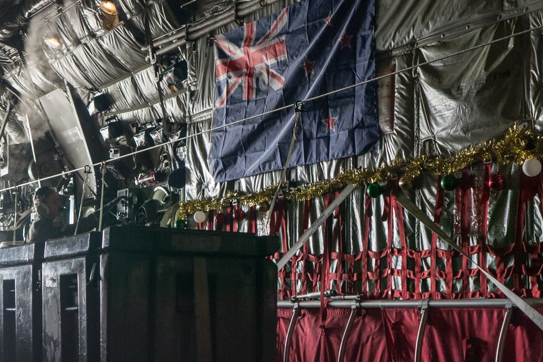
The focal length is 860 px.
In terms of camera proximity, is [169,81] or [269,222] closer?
[269,222]

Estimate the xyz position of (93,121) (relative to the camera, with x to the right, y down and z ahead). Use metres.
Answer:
(-2.61, -0.87, 12.67)

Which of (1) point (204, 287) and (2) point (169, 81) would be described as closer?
(1) point (204, 287)

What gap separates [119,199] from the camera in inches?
430

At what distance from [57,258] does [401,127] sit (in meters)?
3.92

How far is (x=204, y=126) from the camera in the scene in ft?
34.2

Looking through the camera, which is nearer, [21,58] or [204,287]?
[204,287]

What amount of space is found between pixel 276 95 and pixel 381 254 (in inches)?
89.1

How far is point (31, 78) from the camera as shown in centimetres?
1331

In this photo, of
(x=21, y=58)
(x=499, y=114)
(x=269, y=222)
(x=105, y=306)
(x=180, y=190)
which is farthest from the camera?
(x=21, y=58)

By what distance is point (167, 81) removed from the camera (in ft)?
36.7

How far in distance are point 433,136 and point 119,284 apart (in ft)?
13.0

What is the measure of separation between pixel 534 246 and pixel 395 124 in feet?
6.10

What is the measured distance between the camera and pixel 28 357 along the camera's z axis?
4.89 m

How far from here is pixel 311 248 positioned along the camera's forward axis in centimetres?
855

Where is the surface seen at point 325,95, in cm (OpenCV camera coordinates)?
(51, -81, 819)

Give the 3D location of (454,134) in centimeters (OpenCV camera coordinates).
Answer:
(152, -38, 712)

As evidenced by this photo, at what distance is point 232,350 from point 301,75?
4.77 meters

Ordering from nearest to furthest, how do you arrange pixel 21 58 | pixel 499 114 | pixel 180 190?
pixel 499 114
pixel 180 190
pixel 21 58

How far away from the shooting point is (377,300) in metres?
7.60

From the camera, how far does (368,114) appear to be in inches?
312

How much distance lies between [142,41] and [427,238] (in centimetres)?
555

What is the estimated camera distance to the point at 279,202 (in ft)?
29.3
